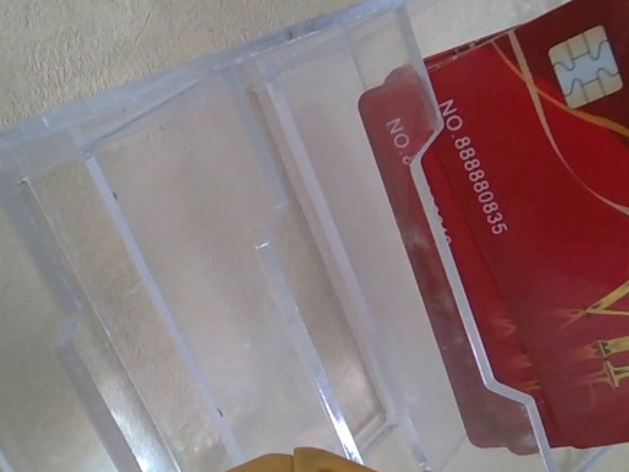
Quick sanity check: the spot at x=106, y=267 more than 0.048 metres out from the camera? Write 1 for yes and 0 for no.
1
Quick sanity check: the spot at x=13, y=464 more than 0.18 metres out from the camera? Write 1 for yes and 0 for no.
0
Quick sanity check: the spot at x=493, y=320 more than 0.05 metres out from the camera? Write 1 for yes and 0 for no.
1
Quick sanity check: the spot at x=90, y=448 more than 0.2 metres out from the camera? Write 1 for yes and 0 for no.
0
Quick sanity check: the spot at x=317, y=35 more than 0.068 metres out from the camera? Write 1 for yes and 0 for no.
1
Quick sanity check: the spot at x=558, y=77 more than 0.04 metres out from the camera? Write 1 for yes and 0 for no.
1
